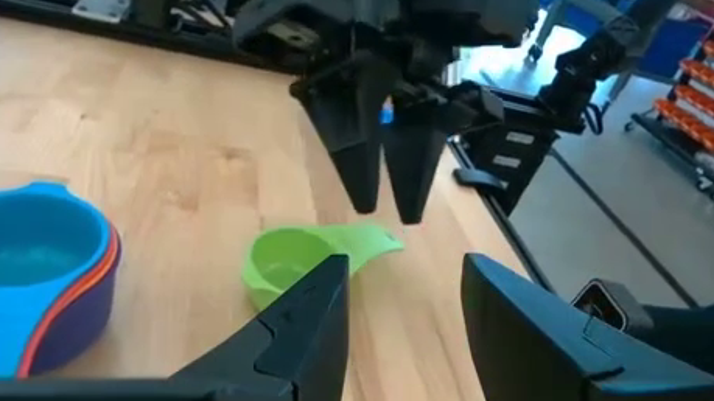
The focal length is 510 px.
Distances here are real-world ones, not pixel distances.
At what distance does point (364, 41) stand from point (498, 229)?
29.3 cm

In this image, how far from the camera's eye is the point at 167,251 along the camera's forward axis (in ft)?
1.118

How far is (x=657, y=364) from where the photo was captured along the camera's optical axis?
61mm

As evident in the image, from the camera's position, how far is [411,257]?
41.5 centimetres

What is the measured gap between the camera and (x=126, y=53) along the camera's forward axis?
567mm

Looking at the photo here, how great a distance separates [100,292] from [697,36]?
4.523 meters

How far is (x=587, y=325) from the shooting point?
0.235 feet

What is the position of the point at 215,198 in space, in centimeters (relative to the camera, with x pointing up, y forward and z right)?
(0.2, 40.1, -11.3)

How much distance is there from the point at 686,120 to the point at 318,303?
4.393 meters

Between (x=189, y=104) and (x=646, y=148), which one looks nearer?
(x=189, y=104)

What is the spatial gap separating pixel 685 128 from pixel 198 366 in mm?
4383

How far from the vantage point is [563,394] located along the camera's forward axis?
0.208 feet

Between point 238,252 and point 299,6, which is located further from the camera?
point 238,252

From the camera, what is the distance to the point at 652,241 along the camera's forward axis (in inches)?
99.67

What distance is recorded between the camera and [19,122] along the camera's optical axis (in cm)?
40.8

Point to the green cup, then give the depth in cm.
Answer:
(291,261), 34.8 cm

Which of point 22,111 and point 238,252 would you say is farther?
point 22,111

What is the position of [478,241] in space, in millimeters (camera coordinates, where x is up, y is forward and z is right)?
(-38, 462, 111)
